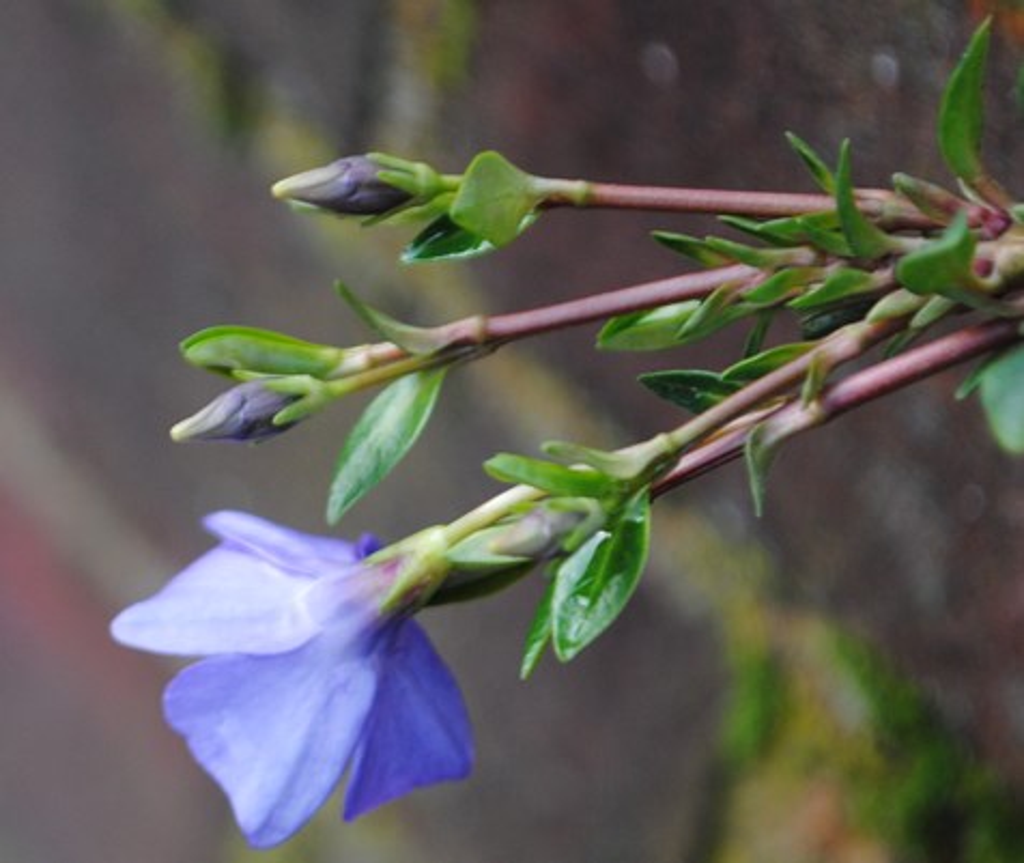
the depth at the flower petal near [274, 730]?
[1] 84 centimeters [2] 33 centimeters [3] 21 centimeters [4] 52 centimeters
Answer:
3
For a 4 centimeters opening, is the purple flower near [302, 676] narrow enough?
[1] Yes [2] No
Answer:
1
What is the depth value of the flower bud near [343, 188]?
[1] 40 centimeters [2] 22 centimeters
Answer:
2
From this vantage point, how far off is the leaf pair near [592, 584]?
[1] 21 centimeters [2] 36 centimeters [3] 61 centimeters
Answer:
1
